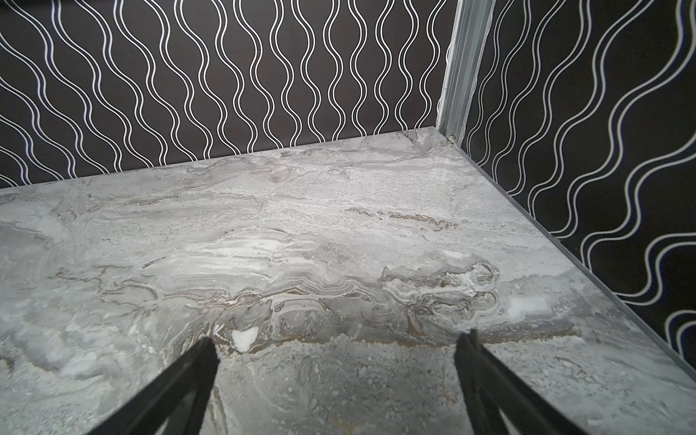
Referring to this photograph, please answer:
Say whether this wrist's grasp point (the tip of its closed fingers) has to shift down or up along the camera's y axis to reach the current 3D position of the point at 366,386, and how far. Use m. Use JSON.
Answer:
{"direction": "down", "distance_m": 0.060}

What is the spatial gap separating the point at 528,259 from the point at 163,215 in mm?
418

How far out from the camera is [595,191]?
241 millimetres

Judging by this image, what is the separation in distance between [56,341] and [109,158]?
355 millimetres

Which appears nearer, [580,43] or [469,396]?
[469,396]

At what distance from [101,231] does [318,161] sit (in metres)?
0.296

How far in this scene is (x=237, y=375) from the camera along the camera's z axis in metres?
0.176

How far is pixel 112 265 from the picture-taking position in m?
0.263

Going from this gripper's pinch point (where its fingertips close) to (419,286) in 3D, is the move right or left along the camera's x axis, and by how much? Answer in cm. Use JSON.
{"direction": "right", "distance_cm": 7.4}

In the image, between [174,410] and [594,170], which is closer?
[174,410]

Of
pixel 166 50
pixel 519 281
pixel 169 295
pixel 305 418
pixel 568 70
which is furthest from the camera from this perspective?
pixel 166 50

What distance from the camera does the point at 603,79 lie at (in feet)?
0.730

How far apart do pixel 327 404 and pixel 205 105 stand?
44.2 cm

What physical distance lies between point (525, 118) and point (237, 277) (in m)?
0.390

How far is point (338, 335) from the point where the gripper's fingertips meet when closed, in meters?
0.104

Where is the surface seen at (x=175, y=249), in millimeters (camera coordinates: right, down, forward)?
(-180, 40, 273)

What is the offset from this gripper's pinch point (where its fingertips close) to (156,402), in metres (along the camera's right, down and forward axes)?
(-0.046, -0.003, -0.030)

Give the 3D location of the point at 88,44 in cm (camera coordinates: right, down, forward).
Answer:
(-35.9, -22.7, 35.2)

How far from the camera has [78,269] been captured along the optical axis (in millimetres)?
263

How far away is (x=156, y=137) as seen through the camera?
17.15 inches

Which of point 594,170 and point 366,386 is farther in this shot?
point 594,170

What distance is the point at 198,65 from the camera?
1.256 feet

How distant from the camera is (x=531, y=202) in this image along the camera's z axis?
0.323 metres

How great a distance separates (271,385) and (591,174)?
0.343 m

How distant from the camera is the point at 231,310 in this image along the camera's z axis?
0.701 ft

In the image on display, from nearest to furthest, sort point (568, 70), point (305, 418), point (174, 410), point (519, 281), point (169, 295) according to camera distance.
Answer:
point (174, 410) → point (305, 418) → point (519, 281) → point (169, 295) → point (568, 70)

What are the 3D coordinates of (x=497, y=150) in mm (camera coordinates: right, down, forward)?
(249, -88, 374)
